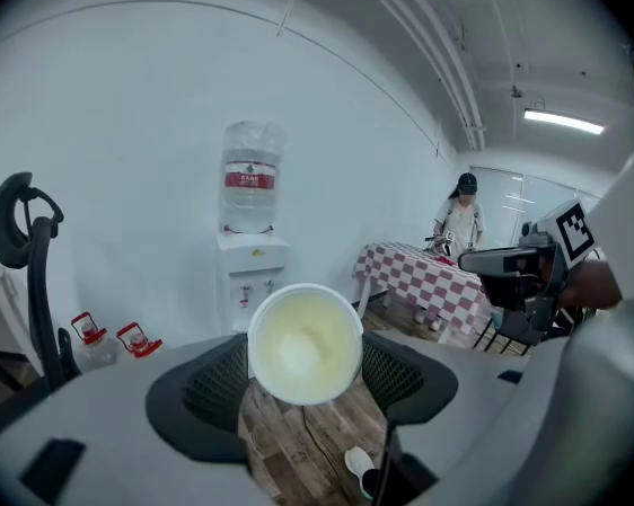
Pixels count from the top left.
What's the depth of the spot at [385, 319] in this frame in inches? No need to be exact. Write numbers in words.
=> Sixty-three inches
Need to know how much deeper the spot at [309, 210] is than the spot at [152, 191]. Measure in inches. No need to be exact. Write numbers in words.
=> Twenty-one inches
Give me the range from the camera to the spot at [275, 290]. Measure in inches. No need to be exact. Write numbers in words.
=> Twenty-nine inches
